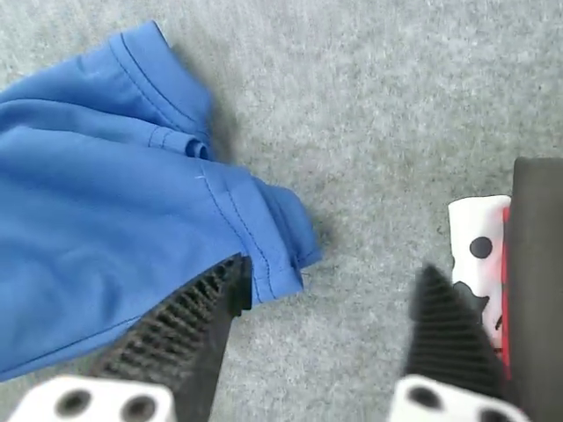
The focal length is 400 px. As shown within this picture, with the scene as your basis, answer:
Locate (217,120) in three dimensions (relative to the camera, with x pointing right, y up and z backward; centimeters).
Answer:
(-3.0, 4.5, -20.8)

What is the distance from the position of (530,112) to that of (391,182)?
7.0 cm

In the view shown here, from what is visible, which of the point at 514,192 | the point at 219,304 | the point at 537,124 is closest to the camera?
the point at 219,304

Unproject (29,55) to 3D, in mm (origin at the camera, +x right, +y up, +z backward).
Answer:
(-137, 83, -222)

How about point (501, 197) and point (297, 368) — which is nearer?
point (501, 197)

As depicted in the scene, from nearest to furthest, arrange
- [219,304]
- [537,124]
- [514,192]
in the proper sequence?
[219,304] < [514,192] < [537,124]

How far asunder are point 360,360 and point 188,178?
12.1 cm

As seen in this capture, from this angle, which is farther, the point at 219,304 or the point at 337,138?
the point at 337,138

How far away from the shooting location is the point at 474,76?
0.190 metres

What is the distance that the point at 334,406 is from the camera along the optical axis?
200 millimetres

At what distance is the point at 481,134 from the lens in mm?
190

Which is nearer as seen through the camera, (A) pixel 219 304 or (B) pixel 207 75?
(A) pixel 219 304

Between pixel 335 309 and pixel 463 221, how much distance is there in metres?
0.073

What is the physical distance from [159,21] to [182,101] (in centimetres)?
5.3

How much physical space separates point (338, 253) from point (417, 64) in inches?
3.91

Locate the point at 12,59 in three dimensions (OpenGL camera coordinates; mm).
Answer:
(-147, 82, -223)

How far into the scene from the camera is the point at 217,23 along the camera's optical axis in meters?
0.207

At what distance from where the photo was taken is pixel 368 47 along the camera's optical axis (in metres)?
0.197

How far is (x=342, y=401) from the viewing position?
0.199 metres

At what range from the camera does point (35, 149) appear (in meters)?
0.175

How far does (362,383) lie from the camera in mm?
198

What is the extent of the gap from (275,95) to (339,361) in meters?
0.137

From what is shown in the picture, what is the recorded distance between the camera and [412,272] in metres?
0.194
